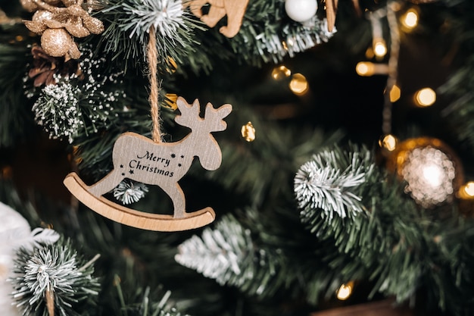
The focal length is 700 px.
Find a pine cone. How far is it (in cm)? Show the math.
Position in the image: (51, 67)
Endpoints: (32, 67), (80, 70)
Apparent span = sqrt((80 - 32)^2 + (70 - 67)^2) = 48 px
Physical span ≈ 2.8 cm
Depth = focal length * physical span / apparent span = 700 * 2.8 / 48 = 40.8 cm
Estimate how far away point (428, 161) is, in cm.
54.0
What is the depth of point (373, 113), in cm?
65.7
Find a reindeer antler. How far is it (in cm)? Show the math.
Position in the image: (209, 115)
Endpoints: (179, 111), (228, 114)
Apparent span = sqrt((228 - 179)^2 + (114 - 111)^2) = 49 px
Physical span ≈ 2.8 cm
Depth = focal length * physical span / apparent span = 700 * 2.8 / 49 = 40.0 cm
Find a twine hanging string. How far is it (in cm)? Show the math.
Position in the image: (154, 86)
Endpoints: (151, 26), (157, 141)
Apparent span = sqrt((157 - 151)^2 + (141 - 26)^2) = 115 px
Physical span ≈ 6.5 cm
Depth = focal length * physical span / apparent span = 700 * 6.5 / 115 = 39.6 cm
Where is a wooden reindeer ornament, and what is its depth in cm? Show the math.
Position in the image: (159, 170)
Endpoints: (98, 212), (230, 111)
Apparent span = sqrt((230 - 98)^2 + (212 - 111)^2) = 166 px
Physical span ≈ 9.6 cm
Depth = focal length * physical span / apparent span = 700 * 9.6 / 166 = 40.5 cm
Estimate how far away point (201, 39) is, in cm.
44.6
